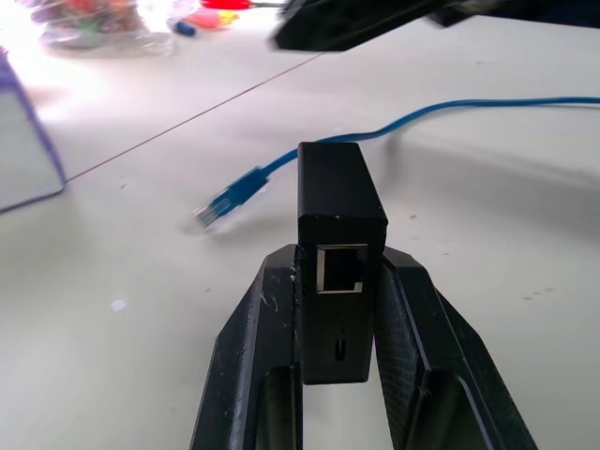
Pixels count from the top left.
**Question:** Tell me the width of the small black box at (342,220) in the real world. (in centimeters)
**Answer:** 1.9 centimeters

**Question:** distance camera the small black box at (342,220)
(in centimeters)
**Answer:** 8.0 centimeters

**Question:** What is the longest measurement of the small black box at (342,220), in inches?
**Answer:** 2.7 inches

